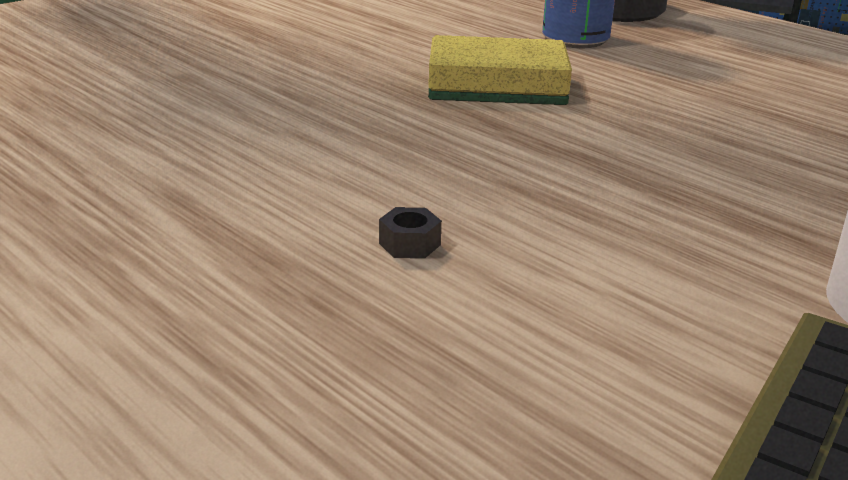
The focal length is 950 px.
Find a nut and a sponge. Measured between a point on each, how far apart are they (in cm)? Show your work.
Nut: pixel (410, 232), depth: about 43.5 cm
Sponge: pixel (499, 70), depth: about 61.0 cm
Difference in the image plane: about 11.9 cm
Depth difference = 61.0 - 43.5 = 17.5 cm
Total distance = sqrt(difference in the image plane^2 + depth difference^2) = sqrt(11.9^2 + 17.5^2) = 21.2 cm
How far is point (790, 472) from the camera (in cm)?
29.8
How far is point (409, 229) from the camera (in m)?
0.44
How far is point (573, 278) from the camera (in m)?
0.43
